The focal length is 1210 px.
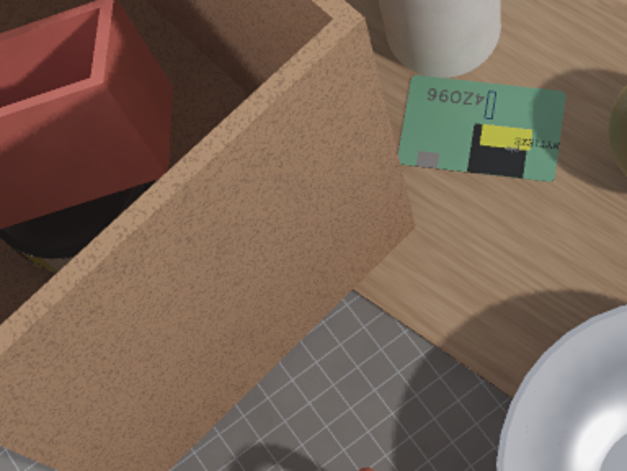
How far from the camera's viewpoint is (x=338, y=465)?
611 millimetres

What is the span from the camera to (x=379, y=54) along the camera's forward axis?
2.238 feet

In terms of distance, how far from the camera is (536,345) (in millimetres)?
612

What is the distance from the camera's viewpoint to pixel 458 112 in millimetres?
662

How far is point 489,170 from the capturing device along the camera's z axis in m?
0.65

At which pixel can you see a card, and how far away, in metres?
[482, 128], 0.656 metres

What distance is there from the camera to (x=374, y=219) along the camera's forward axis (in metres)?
0.59

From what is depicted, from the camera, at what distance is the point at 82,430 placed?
51.0 cm

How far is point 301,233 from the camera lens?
0.54 m
